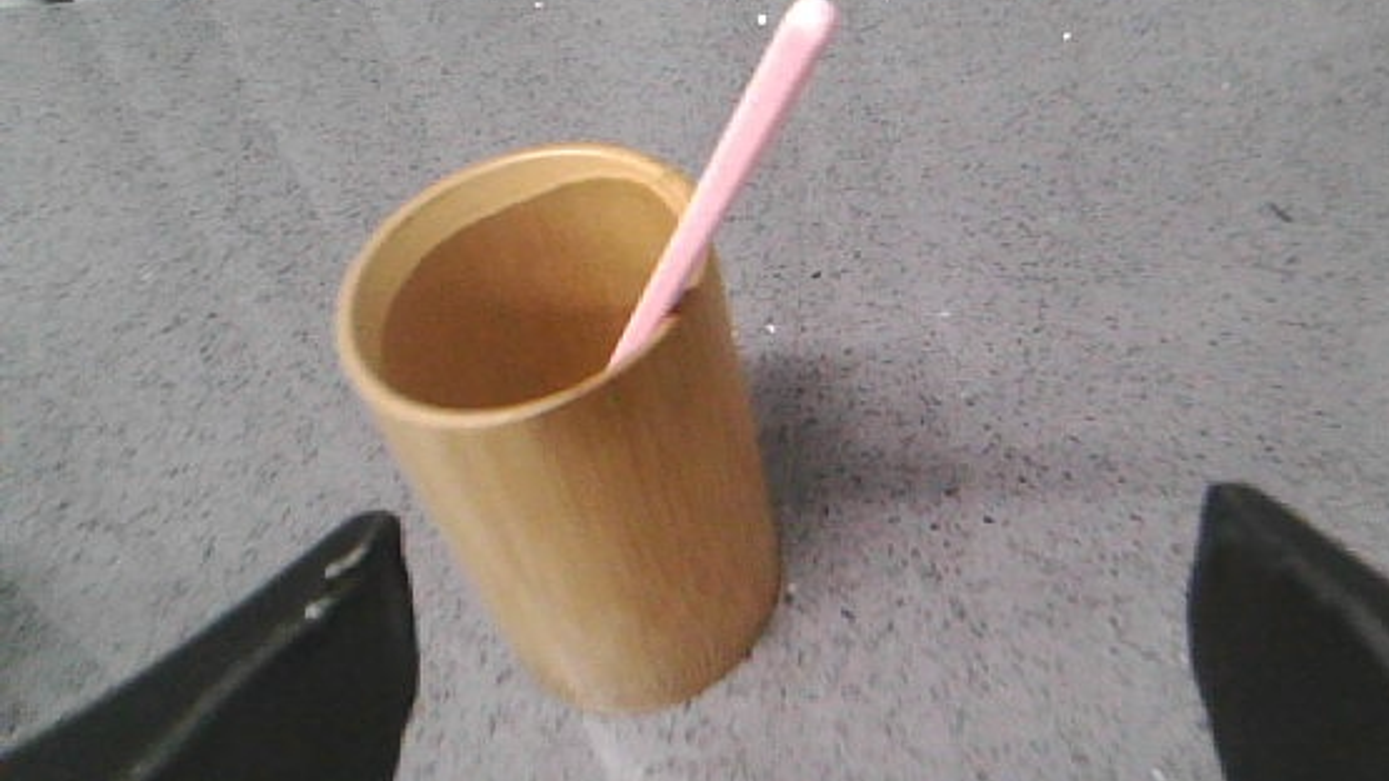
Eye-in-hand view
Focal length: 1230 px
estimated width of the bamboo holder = 2.9in
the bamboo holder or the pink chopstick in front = The pink chopstick
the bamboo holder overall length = 5.8in
